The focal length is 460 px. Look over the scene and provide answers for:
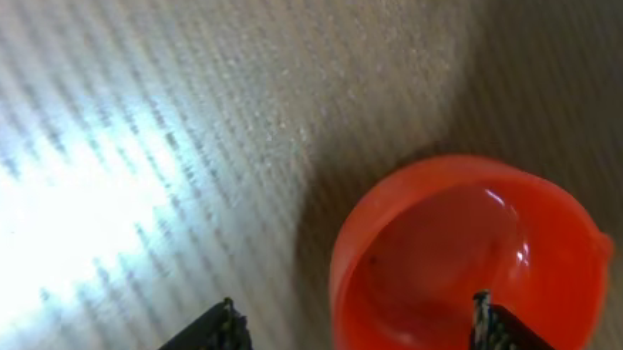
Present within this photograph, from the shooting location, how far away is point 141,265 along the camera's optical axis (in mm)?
129

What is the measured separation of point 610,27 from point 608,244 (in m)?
0.063

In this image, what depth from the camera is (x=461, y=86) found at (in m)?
0.123

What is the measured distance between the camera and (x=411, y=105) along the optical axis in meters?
0.124

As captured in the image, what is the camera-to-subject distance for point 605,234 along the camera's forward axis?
0.429ft

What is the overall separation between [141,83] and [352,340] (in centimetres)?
8.3

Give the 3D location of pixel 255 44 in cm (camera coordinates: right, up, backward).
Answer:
(-1.4, 3.3, -12.0)

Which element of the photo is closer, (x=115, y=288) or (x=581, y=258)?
(x=581, y=258)

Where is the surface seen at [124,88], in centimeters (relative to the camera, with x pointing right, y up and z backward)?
(-4.7, 2.2, -12.1)

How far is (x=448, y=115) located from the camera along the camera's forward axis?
12.4 cm

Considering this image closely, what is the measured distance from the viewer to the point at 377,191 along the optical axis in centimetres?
11.9

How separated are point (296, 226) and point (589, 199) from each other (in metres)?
0.087

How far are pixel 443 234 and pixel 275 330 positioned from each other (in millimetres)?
55

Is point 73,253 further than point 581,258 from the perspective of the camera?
Yes

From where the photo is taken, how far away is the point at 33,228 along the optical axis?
5.01 inches

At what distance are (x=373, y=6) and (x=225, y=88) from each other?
44mm

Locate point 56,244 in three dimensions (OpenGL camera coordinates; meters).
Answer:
(-0.066, -0.018, -0.128)

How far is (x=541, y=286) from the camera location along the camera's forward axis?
0.116 metres

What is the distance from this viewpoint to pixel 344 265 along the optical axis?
101 millimetres

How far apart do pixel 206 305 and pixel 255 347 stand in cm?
1.9
